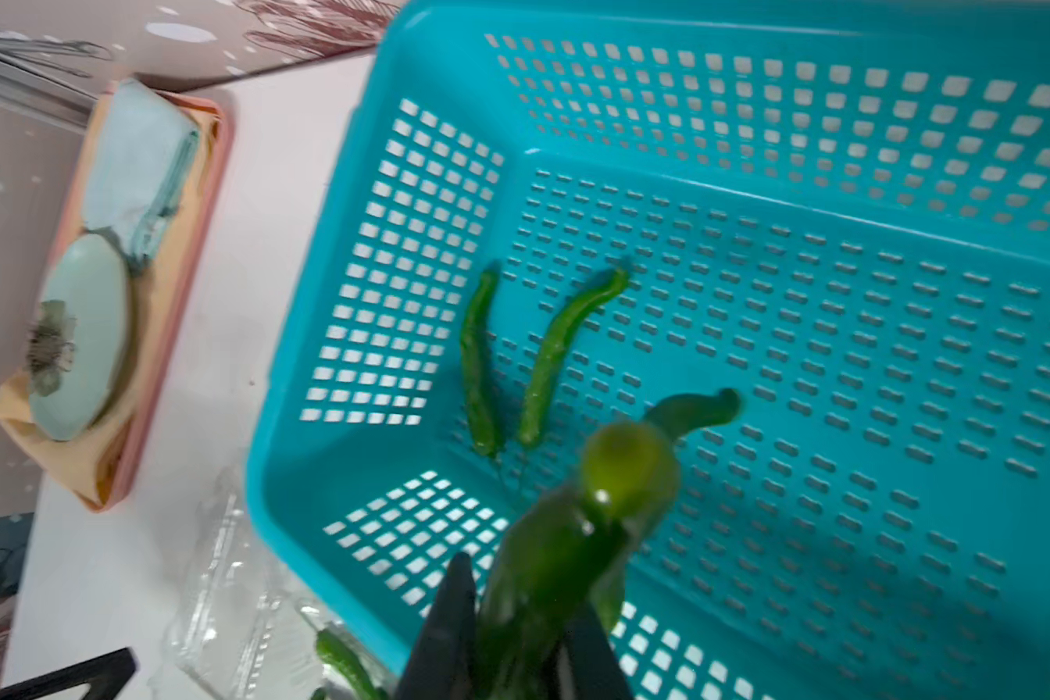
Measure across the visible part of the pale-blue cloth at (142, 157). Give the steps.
Actual size ~ 14.1 cm
Opposite edges: (115, 241), (162, 98)
Size in pixels = sqrt((162 - 115)**2 + (241 - 98)**2) = 151 px
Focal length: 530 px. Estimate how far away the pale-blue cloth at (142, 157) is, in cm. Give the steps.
Depth = focal length * actual size / size in pixels = 530 * 14.1 / 151 = 49.5 cm
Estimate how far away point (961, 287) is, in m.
0.220
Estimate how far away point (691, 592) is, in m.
0.251
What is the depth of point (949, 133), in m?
0.179
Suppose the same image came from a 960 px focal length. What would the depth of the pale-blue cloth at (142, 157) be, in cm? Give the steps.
Depth = focal length * actual size / size in pixels = 960 * 14.1 / 151 = 89.6 cm
